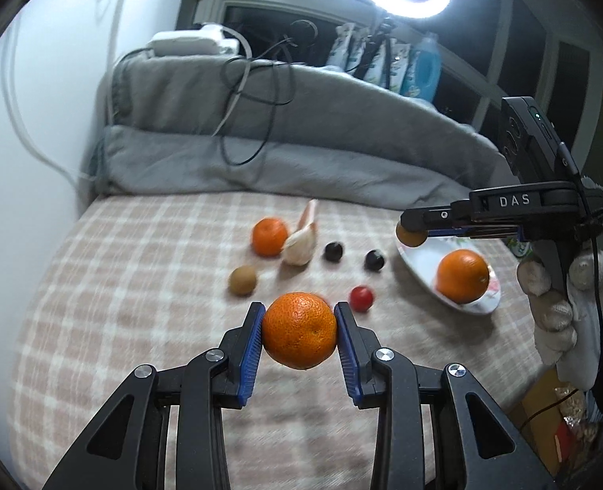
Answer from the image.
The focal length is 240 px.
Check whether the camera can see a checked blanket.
yes
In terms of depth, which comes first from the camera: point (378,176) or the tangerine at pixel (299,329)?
the tangerine at pixel (299,329)
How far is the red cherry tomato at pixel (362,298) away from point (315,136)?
27.6 cm
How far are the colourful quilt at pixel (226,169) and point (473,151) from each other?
I don't see a colourful quilt.
